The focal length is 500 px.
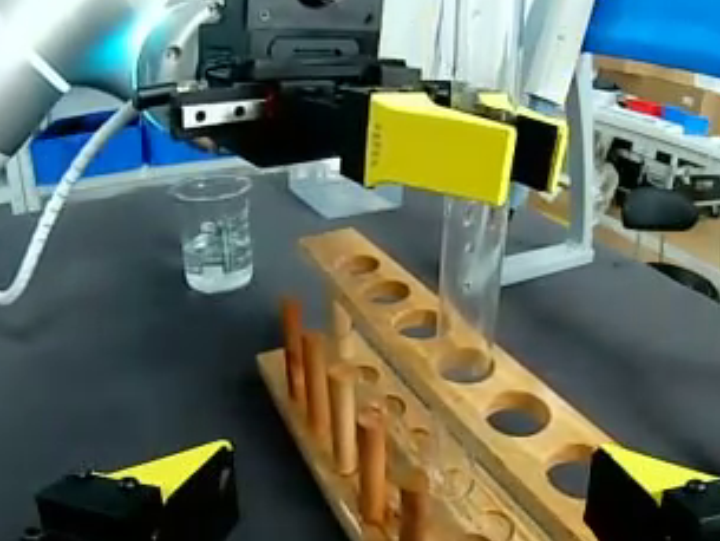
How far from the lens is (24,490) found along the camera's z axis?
0.202m

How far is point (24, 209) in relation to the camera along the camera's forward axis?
149.8cm

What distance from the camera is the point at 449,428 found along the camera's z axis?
0.522 feet

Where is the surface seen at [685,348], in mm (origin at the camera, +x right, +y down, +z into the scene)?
(248, 60, 320)

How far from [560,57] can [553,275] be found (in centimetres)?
21.0

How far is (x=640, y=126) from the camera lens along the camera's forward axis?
162.6 centimetres

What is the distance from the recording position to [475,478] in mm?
209

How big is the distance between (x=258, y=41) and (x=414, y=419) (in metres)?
0.194

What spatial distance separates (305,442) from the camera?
0.232 metres

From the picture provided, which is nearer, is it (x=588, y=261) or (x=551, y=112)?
(x=551, y=112)

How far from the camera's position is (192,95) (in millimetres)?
159

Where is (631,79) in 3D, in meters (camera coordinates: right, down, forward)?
(1.774, -1.295, 2.786)

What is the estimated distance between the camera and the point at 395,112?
0.127 m

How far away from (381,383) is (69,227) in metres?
0.462

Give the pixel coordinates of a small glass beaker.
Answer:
(213, 230)

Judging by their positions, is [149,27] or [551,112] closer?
[149,27]

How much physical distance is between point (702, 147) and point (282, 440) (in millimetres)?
1807

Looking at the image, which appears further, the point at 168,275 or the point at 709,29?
the point at 168,275
